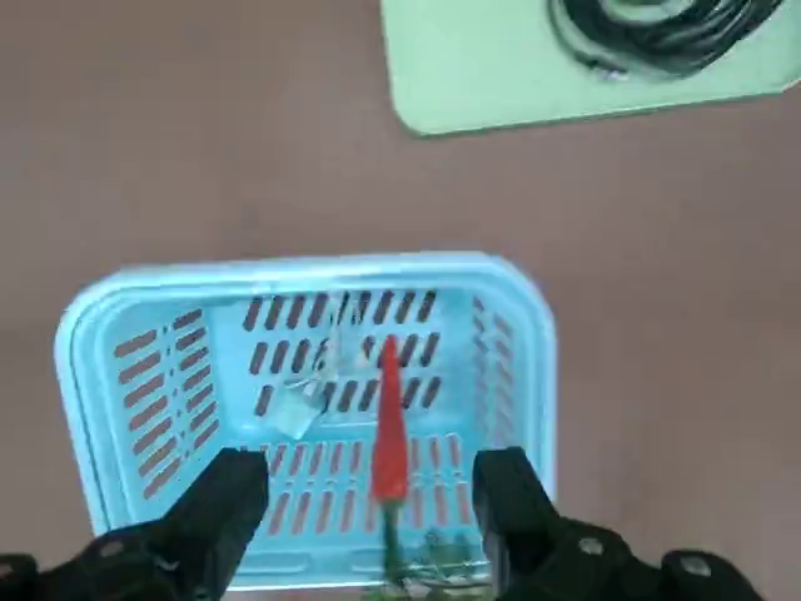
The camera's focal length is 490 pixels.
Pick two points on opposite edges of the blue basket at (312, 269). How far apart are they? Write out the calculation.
Physical size ≈ 32.6 cm
Opposite edges: (71, 432), (556, 413)
Size in pixels = sqrt((556 - 71)^2 + (432 - 413)^2) = 485 px
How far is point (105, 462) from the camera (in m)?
0.335
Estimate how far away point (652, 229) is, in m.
0.469
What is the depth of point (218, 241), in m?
0.471
